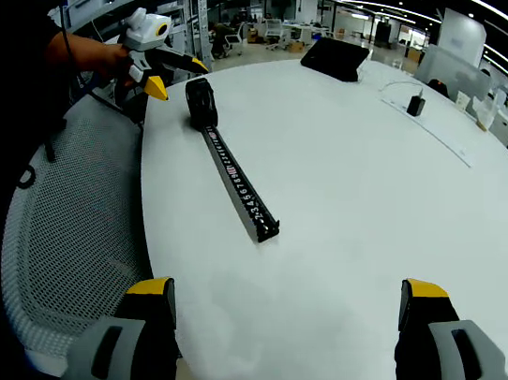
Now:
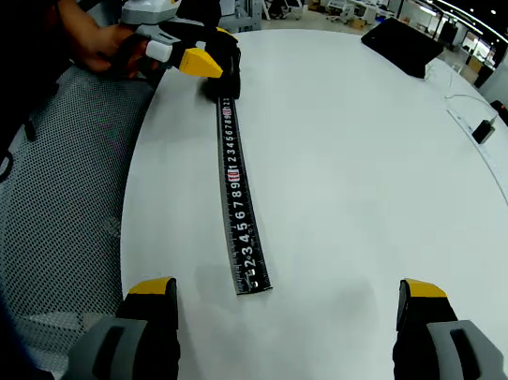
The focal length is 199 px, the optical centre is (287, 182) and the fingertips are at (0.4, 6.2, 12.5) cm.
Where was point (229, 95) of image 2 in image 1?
[210, 124]
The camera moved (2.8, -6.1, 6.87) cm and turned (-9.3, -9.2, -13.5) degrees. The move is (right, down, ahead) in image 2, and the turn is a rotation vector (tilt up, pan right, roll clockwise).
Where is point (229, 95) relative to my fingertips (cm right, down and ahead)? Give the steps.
Match in image 1: (210, 124)
Lens distortion: significant, but it mostly cancels in the depth
Corrected for the turn = (210, 124) rotated by (9.3, 9.2, 13.5) degrees = (260, 77)
Disparity in x = 260 - 229 = 31 px
Pixels from centre = 260 - 287 = -27 px
Depth = (focal length * move right - pixels from centre * move ahead) / disparity = (199 * 2.8 - (-27) * 6.87) / 31 = (557.2 - (-185.49)) / 31 = 742.69 / 31 = 24.0 cm
Right of the camera ≈ -7.8 cm
Down from the camera ≈ -11.6 cm
Offset = (right, down, depth) - fingertips = (-7.8, -11.6, 24.0) - (0.4, 6.2, 12.5) = (-8.2, -17.8, 11.5) cm
Between the fingers? no
